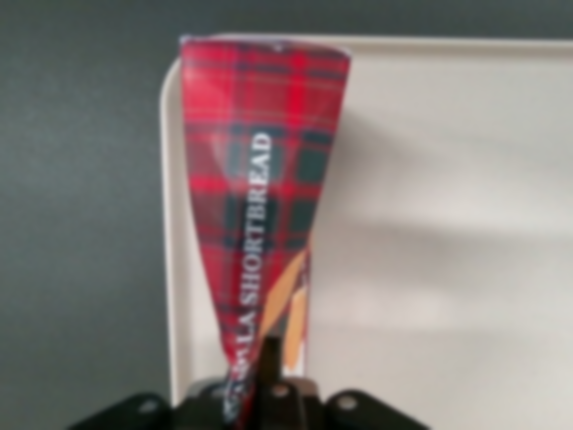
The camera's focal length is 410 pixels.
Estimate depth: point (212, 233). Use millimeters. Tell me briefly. 93 mm from the camera.
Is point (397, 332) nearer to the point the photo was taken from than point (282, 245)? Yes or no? no
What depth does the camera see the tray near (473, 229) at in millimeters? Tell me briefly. Approximately 216 mm.
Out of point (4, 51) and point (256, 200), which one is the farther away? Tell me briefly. I'd go with point (4, 51).
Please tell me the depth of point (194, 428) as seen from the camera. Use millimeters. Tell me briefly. The depth is 93 mm.
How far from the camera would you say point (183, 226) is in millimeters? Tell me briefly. 212 mm.
